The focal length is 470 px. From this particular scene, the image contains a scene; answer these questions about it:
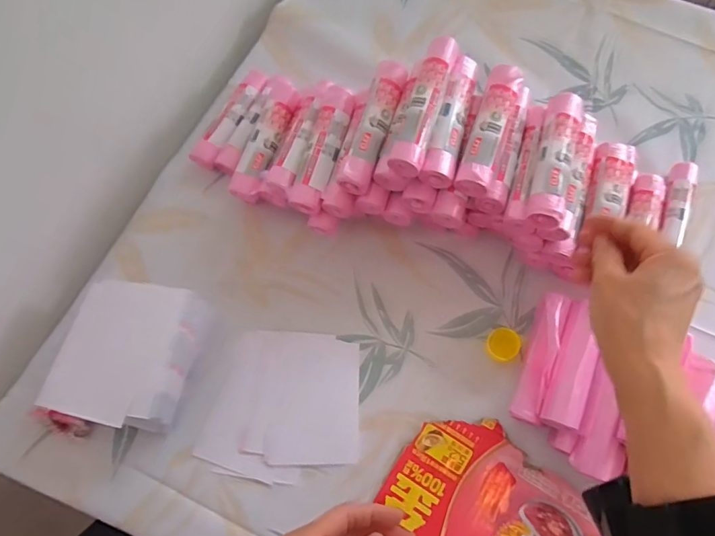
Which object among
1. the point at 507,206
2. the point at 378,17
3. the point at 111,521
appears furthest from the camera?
the point at 378,17

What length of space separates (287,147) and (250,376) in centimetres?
22.0

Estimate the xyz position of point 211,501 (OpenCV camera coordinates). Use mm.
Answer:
(-126, 207, 428)

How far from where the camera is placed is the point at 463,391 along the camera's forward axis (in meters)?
0.440

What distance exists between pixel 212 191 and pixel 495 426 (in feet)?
1.226

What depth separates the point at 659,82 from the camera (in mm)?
522

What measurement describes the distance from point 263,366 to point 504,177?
286mm

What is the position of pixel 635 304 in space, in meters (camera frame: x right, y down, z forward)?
(0.167, 0.022, 0.264)

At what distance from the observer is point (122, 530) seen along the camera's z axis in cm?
43.4

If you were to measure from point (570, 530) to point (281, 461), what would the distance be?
26.2 cm

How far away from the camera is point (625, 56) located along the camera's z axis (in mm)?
531

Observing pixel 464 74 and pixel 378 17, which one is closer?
pixel 464 74

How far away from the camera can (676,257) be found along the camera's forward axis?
0.894ft

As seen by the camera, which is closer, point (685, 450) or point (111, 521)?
point (685, 450)

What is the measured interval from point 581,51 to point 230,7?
16.48 inches

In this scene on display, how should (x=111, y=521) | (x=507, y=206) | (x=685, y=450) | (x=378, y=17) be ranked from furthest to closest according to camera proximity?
1. (x=378, y=17)
2. (x=111, y=521)
3. (x=507, y=206)
4. (x=685, y=450)

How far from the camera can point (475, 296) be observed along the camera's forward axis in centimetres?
46.4

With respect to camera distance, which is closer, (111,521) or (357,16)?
(111,521)

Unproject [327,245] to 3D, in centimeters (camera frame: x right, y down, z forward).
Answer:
(-2.8, -2.2, 49.7)

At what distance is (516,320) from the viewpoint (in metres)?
0.449

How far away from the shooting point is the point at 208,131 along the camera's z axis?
520mm

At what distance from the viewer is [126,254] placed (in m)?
0.509

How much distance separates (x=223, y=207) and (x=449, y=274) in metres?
0.247
